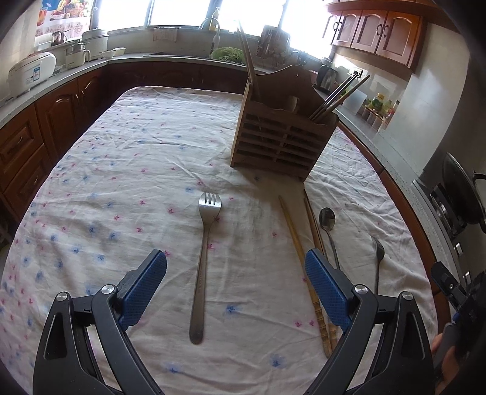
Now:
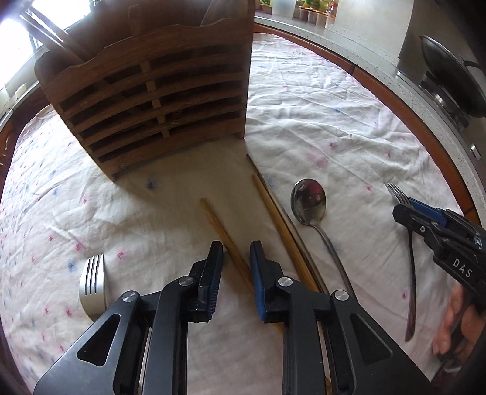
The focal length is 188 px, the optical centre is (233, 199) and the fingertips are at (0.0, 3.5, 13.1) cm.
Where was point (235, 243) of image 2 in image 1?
[291, 219]
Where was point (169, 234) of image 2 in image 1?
[261, 202]
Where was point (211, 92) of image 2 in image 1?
[303, 152]
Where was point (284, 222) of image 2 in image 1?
[314, 222]
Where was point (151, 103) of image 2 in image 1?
[279, 143]
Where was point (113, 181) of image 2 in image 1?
[231, 166]
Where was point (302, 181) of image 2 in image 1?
[326, 208]
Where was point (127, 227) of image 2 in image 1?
[239, 189]
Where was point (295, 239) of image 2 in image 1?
[317, 230]
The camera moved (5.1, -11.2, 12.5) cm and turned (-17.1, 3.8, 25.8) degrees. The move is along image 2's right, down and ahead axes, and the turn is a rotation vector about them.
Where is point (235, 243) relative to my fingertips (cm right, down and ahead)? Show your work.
In image 1: (291, 219)
Lens distortion: small
With the camera's turn undone = (291, 219) rotated by (17.1, -3.8, -25.8) degrees = (270, 139)
Disparity in y = 139 - 243 = -104 px
Pixels from centre = 139 - 199 = -60 px
Depth = (focal length * move down - pixels from centre * move ahead) / disparity = (188 * (-11.2) - (-60) * 12.5) / (-104) = (-2105.6 - (-750)) / (-104) = -1355.6 / (-104) = 13.0 cm
Right of the camera = (x - centre x) * depth / focal length = (235 - 233) * 13.0 / 188 = 0.1 cm
Down from the camera = (y - centre y) * depth / focal length = (243 - 199) * 13.0 / 188 = 3.0 cm
From the fingertips = (right, down, depth) - fingertips = (0.1, 3.0, 13.0) - (0.0, 3.5, 13.1) = (0.1, -0.5, -0.1) cm
Would closing now pinch that exact spot? yes
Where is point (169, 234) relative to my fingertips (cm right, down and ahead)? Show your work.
In image 1: (261, 202)
Lens distortion: small
With the camera's turn undone = (261, 202) rotated by (17.1, -3.8, -25.8) degrees = (235, 136)
Disparity in y = 136 - 234 = -98 px
Pixels from centre = 136 - 199 = -63 px
Depth = (focal length * move down - pixels from centre * move ahead) / disparity = (188 * (-11.2) - (-63) * 12.5) / (-98) = (-2105.6 - (-787.5)) / (-98) = -1318.1 / (-98) = 13.4 cm
Right of the camera: about -4.9 cm
Down from the camera: about 2.7 cm
From the fingertips = (right, down, depth) - fingertips = (-4.9, 2.7, 13.4) - (0.0, 3.5, 13.1) = (-4.9, -0.8, 0.3) cm
Would closing now pinch that exact spot? maybe
